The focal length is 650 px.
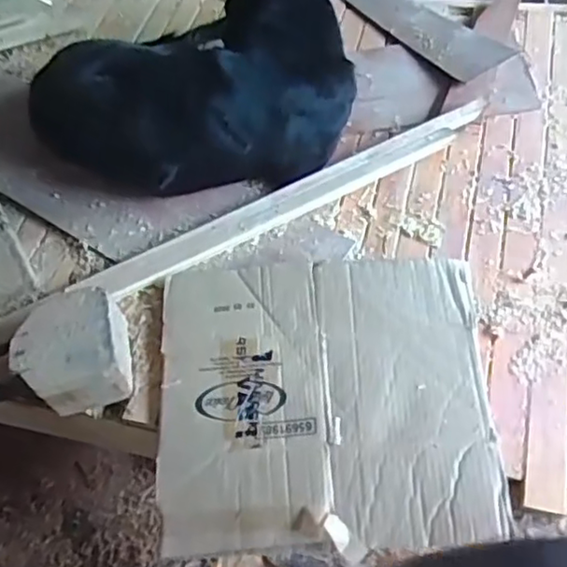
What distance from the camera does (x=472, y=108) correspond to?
37.87 inches

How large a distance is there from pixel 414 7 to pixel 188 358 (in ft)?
2.512

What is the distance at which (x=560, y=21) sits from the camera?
110.0cm

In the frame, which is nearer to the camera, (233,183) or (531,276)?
(531,276)

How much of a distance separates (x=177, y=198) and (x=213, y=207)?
0.178 feet

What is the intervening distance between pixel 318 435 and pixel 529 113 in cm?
59.7

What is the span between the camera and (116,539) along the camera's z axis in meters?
1.140

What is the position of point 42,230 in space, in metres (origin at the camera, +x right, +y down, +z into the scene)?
(-0.356, -0.079, 0.969)

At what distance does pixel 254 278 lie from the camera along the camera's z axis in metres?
0.865

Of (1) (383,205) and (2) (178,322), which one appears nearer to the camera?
(2) (178,322)

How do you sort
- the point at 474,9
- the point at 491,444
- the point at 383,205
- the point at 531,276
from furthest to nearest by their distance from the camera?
the point at 474,9 → the point at 383,205 → the point at 531,276 → the point at 491,444

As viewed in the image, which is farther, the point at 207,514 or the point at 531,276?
the point at 531,276

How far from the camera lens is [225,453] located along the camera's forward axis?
0.736 metres

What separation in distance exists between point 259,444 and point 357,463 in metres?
0.112

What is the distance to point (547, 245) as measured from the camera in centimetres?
85.6

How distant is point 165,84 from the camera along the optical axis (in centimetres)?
88.2

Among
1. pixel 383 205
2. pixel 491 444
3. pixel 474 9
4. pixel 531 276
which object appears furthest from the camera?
pixel 474 9

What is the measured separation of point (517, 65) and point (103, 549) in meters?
1.056

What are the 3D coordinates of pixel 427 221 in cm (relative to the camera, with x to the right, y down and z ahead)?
(19.9, -8.6, 90.2)

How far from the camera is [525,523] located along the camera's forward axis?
68.3cm

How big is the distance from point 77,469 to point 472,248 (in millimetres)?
822

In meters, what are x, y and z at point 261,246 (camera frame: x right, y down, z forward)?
(-0.031, -0.052, 0.905)

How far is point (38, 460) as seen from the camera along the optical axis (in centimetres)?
122.2
